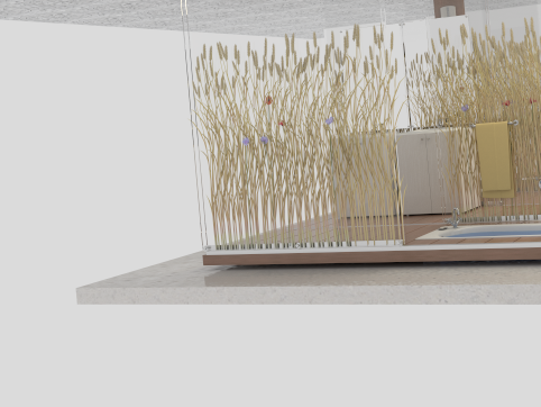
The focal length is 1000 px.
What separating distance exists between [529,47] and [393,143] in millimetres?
1590

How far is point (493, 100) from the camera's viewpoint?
330 inches

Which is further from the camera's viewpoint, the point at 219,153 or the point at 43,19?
the point at 43,19

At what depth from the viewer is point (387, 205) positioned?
7623 millimetres

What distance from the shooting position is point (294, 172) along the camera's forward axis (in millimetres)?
7986

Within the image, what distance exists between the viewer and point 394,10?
10035mm

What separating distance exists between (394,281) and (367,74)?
1619 millimetres

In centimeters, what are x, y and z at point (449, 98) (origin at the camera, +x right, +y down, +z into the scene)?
(156, -91, 856)

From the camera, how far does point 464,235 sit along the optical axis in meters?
8.19

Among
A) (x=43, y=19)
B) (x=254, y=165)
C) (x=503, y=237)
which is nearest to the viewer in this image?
(x=503, y=237)

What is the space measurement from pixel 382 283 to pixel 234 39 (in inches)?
95.9

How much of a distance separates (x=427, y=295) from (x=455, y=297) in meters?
0.20

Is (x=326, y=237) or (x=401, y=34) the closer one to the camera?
(x=326, y=237)

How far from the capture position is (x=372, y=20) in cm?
750

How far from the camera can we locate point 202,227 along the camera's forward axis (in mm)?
8479

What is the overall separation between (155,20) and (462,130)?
8.80 metres

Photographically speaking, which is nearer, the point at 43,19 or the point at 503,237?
the point at 503,237

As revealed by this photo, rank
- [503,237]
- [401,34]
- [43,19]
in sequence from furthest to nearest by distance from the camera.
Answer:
[43,19] > [401,34] > [503,237]

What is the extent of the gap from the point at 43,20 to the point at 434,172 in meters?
7.84

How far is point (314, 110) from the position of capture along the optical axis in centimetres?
783

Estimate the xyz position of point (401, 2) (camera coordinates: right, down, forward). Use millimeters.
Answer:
(1330, -2044, 9988)

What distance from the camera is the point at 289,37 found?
787 centimetres

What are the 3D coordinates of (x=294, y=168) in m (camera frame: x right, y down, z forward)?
(0.19, -0.28, 7.98)
